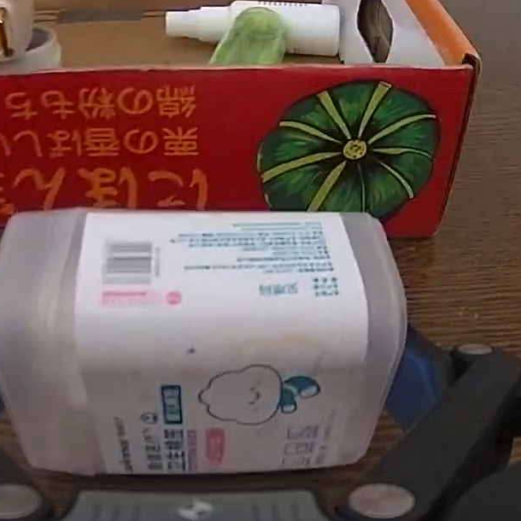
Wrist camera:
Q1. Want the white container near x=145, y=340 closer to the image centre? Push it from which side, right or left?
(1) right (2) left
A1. (2)

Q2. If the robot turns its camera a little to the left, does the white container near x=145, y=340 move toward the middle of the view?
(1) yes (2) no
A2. (1)

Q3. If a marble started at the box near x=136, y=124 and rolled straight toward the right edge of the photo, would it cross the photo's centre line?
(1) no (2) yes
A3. (2)

